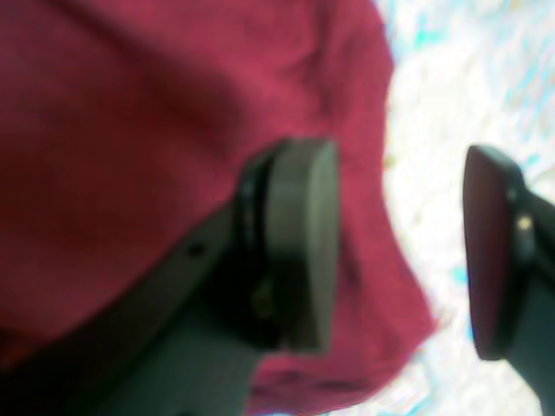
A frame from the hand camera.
(1) What is the distance between the camera and the point at column 271, row 182, in meters?
Solution: 0.088 metres
(2) Give me the range from the camera to the point at column 319, row 314. Give it in meters.
Solution: 0.097 metres
(3) Determine the additional camera distance of the point at column 480, row 389 over the point at column 308, row 285. Give it in meters.
Solution: 0.186 metres
(4) Of the two, the point at column 373, row 291 and the point at column 518, row 224, which is closest to the camera?
Solution: The point at column 518, row 224
